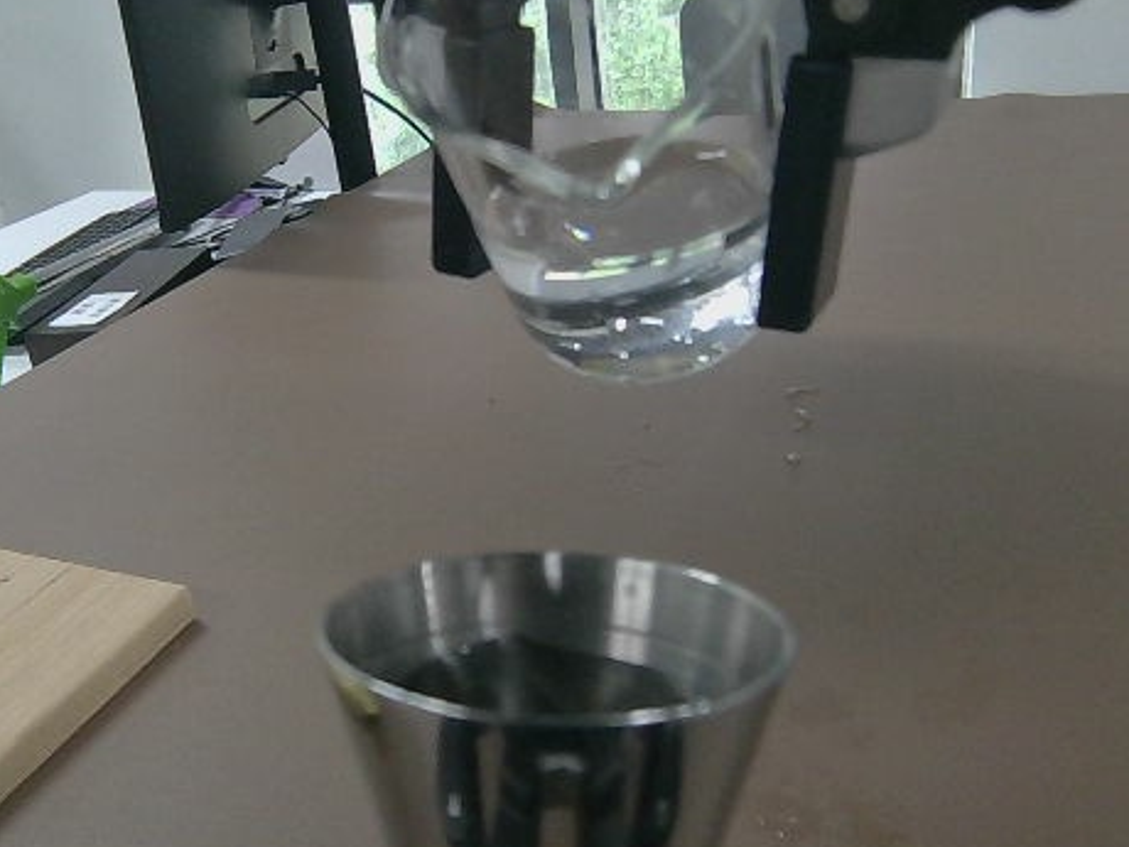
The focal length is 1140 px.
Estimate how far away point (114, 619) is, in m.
0.465
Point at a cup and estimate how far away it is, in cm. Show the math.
Pixel: (607, 160)
Endpoints: (413, 108), (778, 120)
Apparent span = √((778 − 413)² + (120 − 108)²) = 365 px
Actual span ≈ 5.0 cm
Depth = focal length × actual span / apparent span = 1140 × 5.0 / 365 = 15.6 cm
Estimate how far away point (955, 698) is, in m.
0.390
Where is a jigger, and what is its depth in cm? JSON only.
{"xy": [509, 656], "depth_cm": 12.9}
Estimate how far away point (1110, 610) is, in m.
0.421
